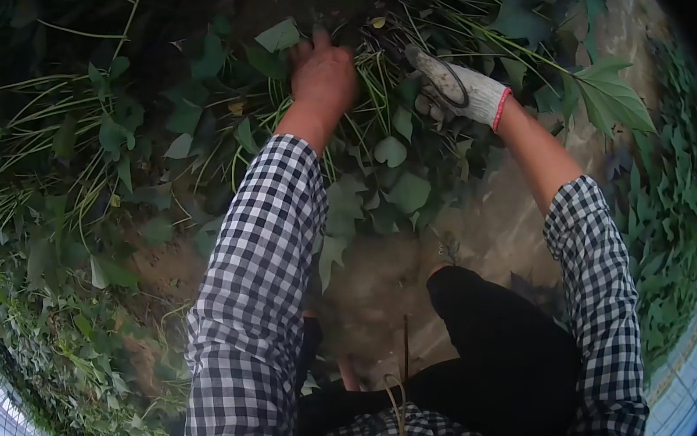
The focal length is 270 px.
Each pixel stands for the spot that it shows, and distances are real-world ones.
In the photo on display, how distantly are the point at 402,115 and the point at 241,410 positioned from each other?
0.392 meters

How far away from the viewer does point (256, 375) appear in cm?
15.8

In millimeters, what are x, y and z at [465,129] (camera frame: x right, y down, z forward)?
(181, -139, 373)

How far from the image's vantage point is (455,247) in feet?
1.672

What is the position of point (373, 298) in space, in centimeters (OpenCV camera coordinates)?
(5.9, 18.4, 60.7)

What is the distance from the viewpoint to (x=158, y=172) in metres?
0.390

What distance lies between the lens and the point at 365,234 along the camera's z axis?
573 millimetres

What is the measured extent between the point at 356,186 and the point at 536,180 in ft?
0.824

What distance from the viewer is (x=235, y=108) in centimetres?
33.9

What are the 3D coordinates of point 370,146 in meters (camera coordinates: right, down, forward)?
(0.035, -0.110, 0.407)

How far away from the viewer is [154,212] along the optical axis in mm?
405

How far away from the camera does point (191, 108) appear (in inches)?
11.02

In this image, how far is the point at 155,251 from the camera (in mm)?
442

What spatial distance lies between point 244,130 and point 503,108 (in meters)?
0.303

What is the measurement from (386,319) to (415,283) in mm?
121

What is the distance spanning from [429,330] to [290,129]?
2.044 feet

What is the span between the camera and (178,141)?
298mm

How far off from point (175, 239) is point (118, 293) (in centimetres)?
25.9
